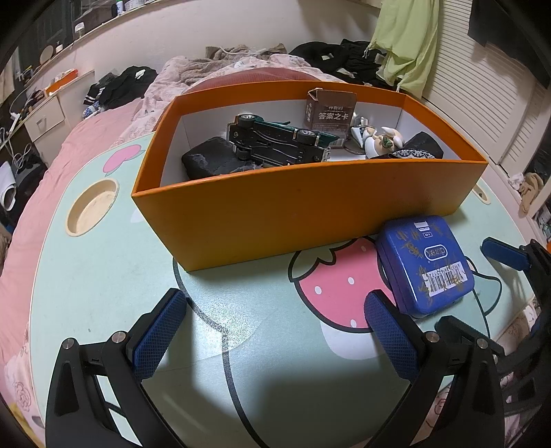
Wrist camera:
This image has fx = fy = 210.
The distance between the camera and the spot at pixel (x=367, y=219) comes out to 12 cm.
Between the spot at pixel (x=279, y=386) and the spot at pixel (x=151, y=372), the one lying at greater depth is the spot at pixel (x=279, y=386).
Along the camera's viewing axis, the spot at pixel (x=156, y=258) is 13 cm out.
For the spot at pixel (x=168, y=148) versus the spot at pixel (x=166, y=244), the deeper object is the spot at pixel (x=168, y=148).
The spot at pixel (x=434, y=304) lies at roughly 9 cm from the camera.
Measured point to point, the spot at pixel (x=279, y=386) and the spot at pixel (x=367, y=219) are 11 cm apart.
